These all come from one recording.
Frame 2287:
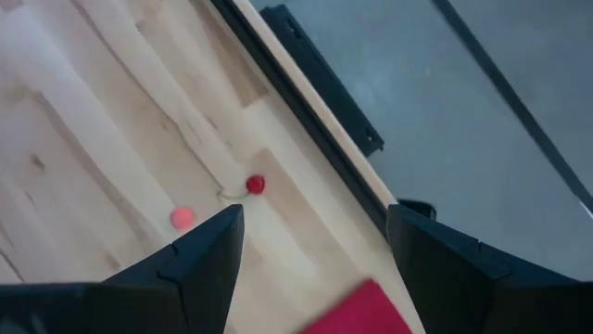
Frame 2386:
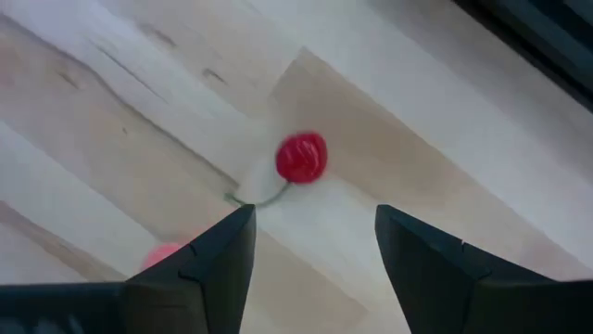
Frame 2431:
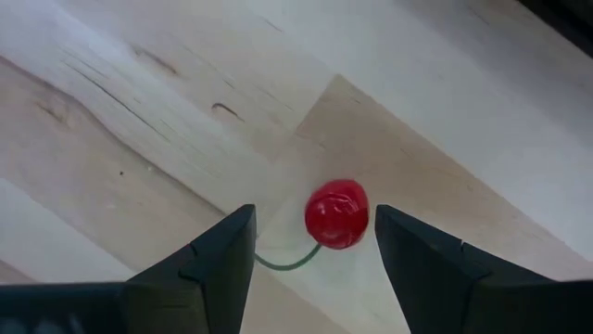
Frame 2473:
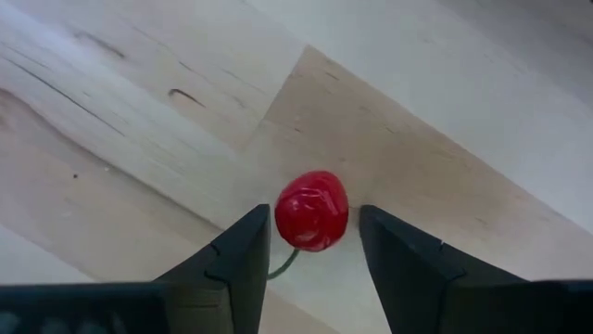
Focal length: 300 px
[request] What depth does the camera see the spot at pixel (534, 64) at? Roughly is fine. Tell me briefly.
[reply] 93 millimetres, roughly.
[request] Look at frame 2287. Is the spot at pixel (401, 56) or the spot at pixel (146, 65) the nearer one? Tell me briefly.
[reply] The spot at pixel (146, 65) sits closer.
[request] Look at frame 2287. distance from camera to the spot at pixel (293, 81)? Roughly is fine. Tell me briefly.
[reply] Roughly 389 millimetres.
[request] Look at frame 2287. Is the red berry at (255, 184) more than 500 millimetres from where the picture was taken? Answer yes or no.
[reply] no
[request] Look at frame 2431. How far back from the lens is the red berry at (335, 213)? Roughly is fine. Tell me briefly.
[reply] It's about 108 millimetres away.
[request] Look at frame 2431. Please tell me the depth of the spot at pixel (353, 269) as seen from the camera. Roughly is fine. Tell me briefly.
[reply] Estimated at 132 millimetres.
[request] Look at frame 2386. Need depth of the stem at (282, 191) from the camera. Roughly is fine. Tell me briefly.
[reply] 159 millimetres.
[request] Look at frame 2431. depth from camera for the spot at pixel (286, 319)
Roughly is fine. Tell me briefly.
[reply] 142 millimetres.
